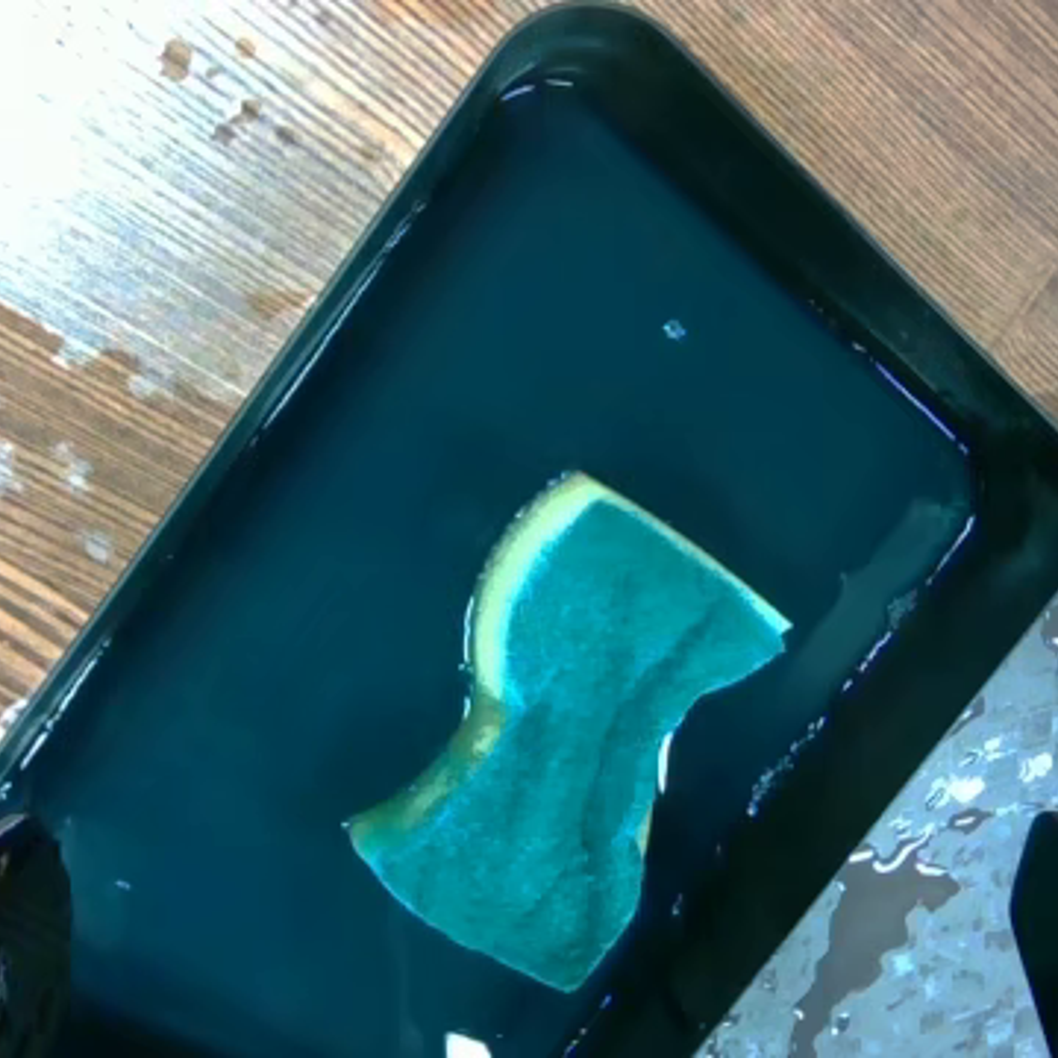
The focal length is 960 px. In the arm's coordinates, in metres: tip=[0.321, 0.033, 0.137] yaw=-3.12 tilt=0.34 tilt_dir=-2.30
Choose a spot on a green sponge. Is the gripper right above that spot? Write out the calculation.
Green sponge: at (615, 627)
Where the gripper would land: (398, 543)
Offset right in the picture ≈ 0.047 m
Offset up in the picture ≈ -0.015 m
Picture right, in the arm's axes = (cos(yaw), sin(yaw)) = (cos(-3.12), sin(-3.12)) = (-1.000, -0.022)
Picture up, in the arm's axes = (-sin(yaw), cos(yaw)) = (0.022, -1.000)
Move = offset right · picture right + offset up · picture up = 0.047 · (-1.000, -0.022) + (-0.015) · (0.022, -1.000) = (-0.047, 0.014) m
Target = tip + move = (0.321, 0.033) + (-0.047, 0.014) = (0.274, 0.047) m
Distance to move = √((-0.047)² + 0.014²) = 0.049 m
Lined up (within 0.02 m)? 0.049 ≥ 0.02, so no
